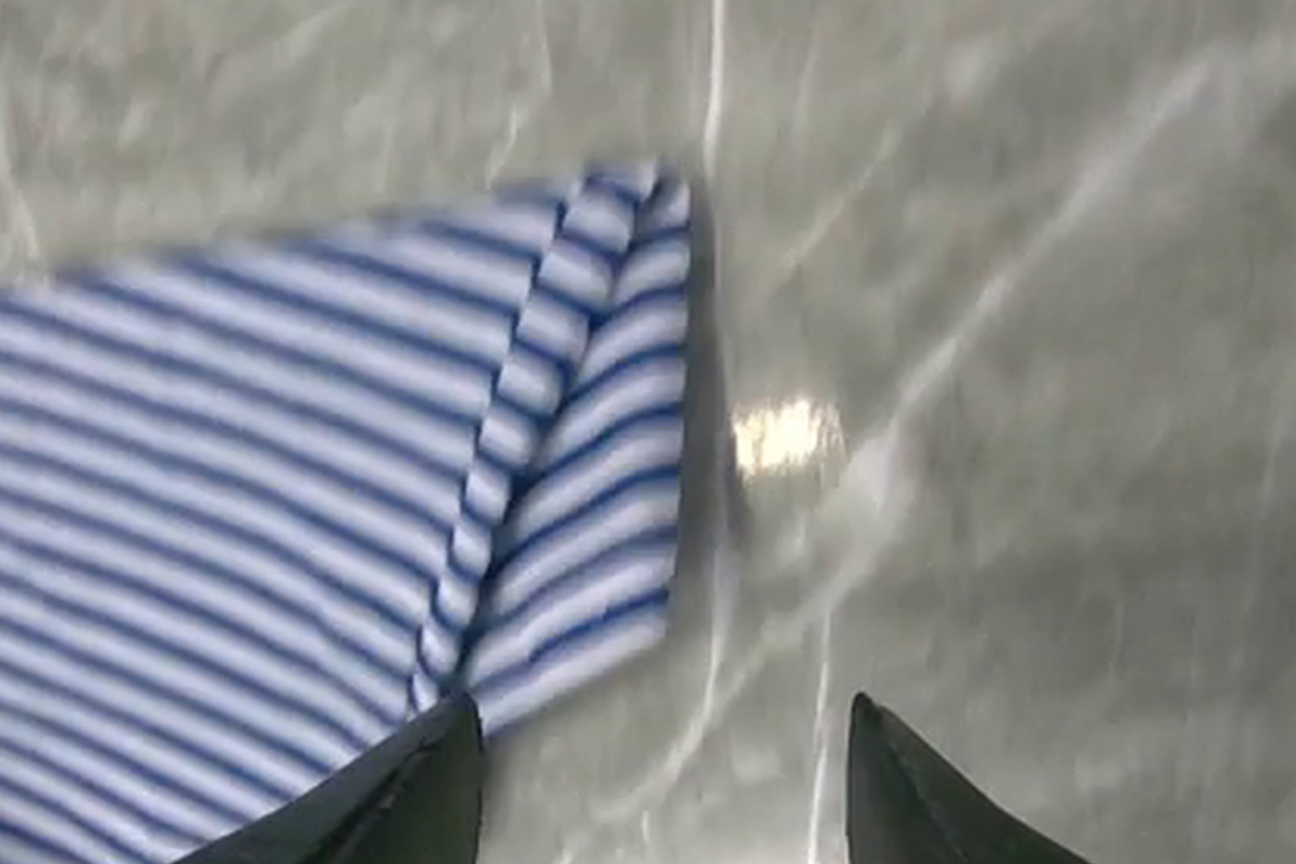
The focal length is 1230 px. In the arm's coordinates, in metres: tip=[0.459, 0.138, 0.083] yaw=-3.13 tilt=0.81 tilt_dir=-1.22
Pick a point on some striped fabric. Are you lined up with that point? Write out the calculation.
Striped fabric: pixel (66, 570)
Spot straight below the gripper: (806, 643)
Error right in the picture ≈ -0.164 m
Error up in the picture ≈ 0.007 m
Picture right, in the arm's axes = (cos(yaw), sin(yaw)) = (cos(-3.13), sin(-3.13)) = (-1.000, -0.012)
Picture up, in the arm's axes = (-sin(yaw), cos(yaw)) = (0.012, -1.000)
Move = error right · picture right + error up · picture up = -0.164 · (-1.000, -0.012) + 0.007 · (0.012, -1.000) = (0.164, -0.005) m
Target = tip + move = (0.459, 0.138) + (0.164, -0.005) = (0.623, 0.133) m
Length of the move = √(0.164² + (-0.005)²) = 0.164 m
Lined up (within 0.02 m)? 0.164 ≥ 0.02, so no
